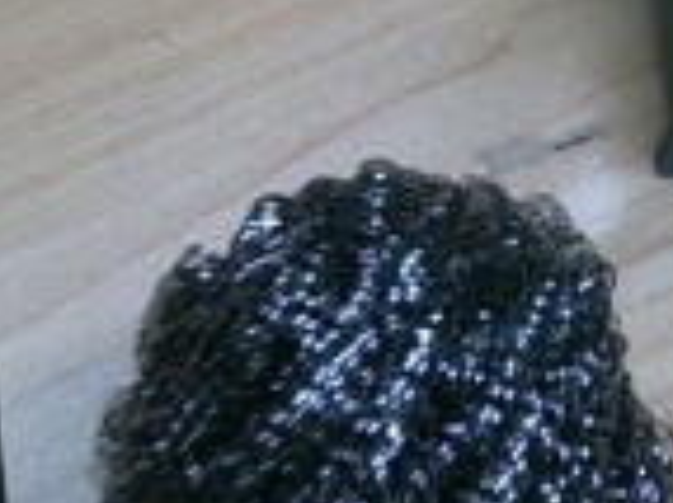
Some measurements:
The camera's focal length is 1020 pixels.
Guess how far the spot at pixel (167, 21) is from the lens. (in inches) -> 6.6in
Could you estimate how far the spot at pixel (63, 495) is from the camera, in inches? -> 5.1in
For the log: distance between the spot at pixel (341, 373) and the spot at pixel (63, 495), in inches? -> 2.2in
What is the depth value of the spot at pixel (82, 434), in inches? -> 5.2in
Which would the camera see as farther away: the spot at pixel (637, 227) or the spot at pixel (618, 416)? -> the spot at pixel (637, 227)
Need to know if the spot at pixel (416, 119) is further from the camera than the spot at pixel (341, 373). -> yes
